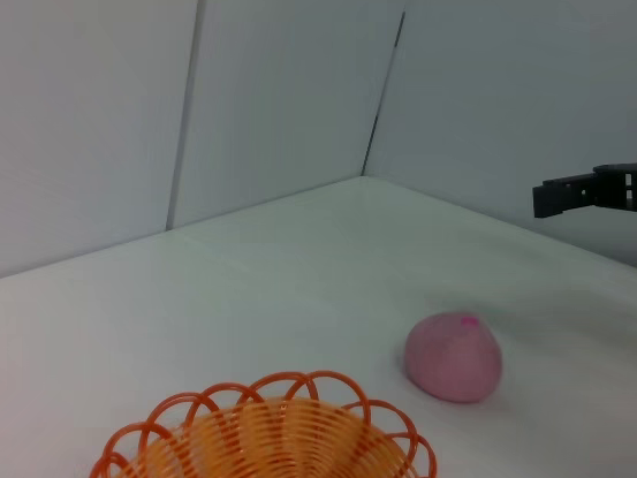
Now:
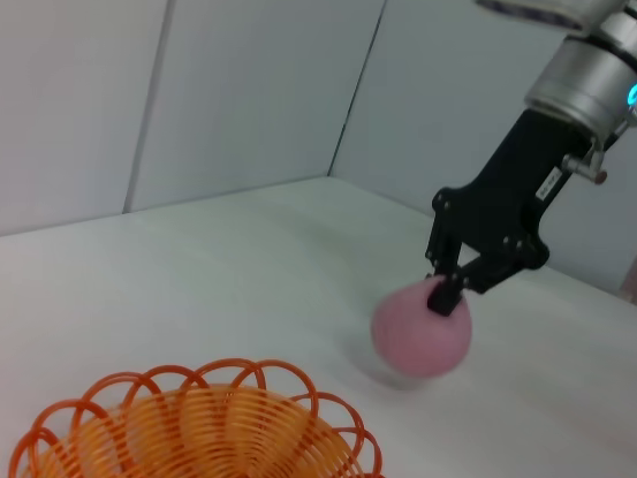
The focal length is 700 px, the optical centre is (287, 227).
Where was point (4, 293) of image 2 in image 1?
[62, 319]
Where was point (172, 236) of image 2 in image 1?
[215, 250]
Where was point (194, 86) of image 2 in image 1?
[226, 103]
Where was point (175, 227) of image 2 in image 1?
[217, 241]
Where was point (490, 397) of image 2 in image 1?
[540, 392]
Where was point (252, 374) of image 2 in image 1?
[304, 386]
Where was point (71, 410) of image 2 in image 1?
[138, 433]
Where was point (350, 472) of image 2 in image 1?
[406, 477]
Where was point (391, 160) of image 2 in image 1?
[424, 156]
